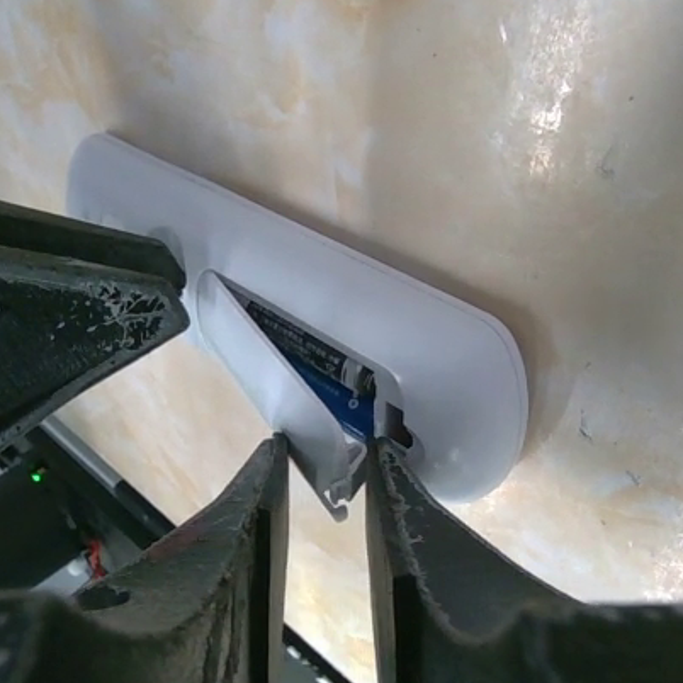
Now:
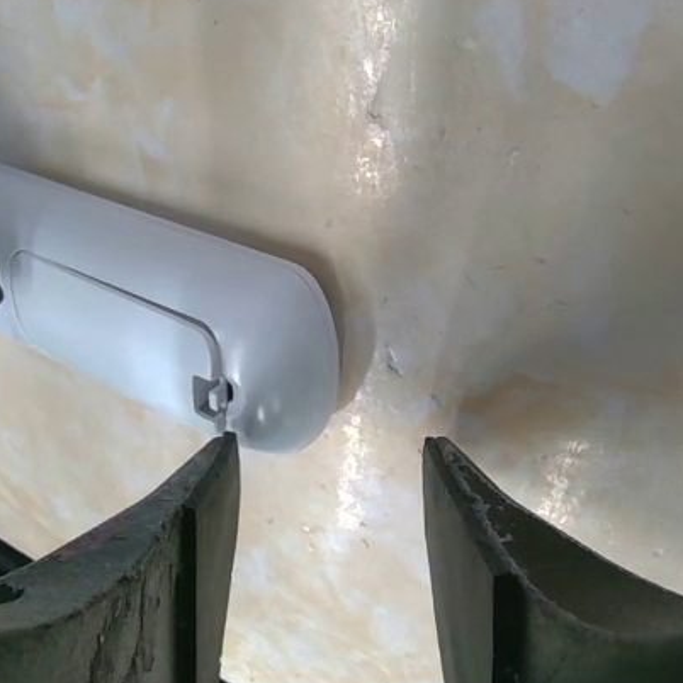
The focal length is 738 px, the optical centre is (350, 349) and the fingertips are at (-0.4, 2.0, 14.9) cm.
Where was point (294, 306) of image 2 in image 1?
[485, 360]
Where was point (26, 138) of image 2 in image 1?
[223, 151]
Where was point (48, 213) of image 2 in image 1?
[238, 233]
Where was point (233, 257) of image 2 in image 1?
[425, 301]
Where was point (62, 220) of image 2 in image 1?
[251, 242]
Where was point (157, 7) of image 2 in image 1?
[371, 34]
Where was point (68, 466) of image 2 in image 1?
[228, 459]
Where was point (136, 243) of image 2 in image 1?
[324, 275]
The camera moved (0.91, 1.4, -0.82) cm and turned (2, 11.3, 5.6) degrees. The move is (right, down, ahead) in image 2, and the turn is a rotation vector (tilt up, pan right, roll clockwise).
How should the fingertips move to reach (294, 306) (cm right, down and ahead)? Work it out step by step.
Match in image 1: (485, 360)
Lens distortion: small
Corrected for the turn = (485, 360) rotated by (-2, -11.3, -5.6) degrees = (340, 379)
Parallax in y = 379 - 306 = 73 px
Pixels from centre = 379 - 349 = 30 px
Depth = (focal length × move down - pixels from centre × move ahead) / parallax = (738 × 1.4 - 30 × (-0.82)) / 73 = (1033.2 - (-24.6)) / 73 = 1057.8 / 73 = 14.5 cm
Right of the camera = (x - centre x) × depth / focal length = (294 - 350) × 14.5 / 738 = -1.1 cm
Down from the camera = (y - centre y) × depth / focal length = (306 - 349) × 14.5 / 738 = -0.8 cm
From the fingertips = (right, down, depth) - fingertips = (-1.1, -0.8, 14.5) - (-0.4, 2.0, 14.9) = (-0.7, -2.8, -0.4) cm
If I closed now, would that point be between the fingertips? no
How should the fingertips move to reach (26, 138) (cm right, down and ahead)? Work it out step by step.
Match in image 1: (223, 151)
Lens distortion: small
Corrected for the turn = (223, 151) rotated by (-2, -11.3, -5.6) degrees = (49, 189)
Parallax in y = 189 - 138 = 51 px
Pixels from centre = 189 - 349 = -160 px
Depth = (focal length × move down - pixels from centre × move ahead) / parallax = (738 × 1.4 - (-160) × (-0.82)) / 51 = (1033.2 - 131.2) / 51 = 902 / 51 = 17.7 cm
Right of the camera = (x - centre x) × depth / focal length = (26 - 350) × 17.7 / 738 = -7.8 cm
Down from the camera = (y - centre y) × depth / focal length = (138 - 349) × 17.7 / 738 = -5.1 cm
From the fingertips = (right, down, depth) - fingertips = (-7.8, -5.1, 17.7) - (-0.4, 2.0, 14.9) = (-7.4, -7.1, 2.8) cm
If I closed now, would that point be between the fingertips? no
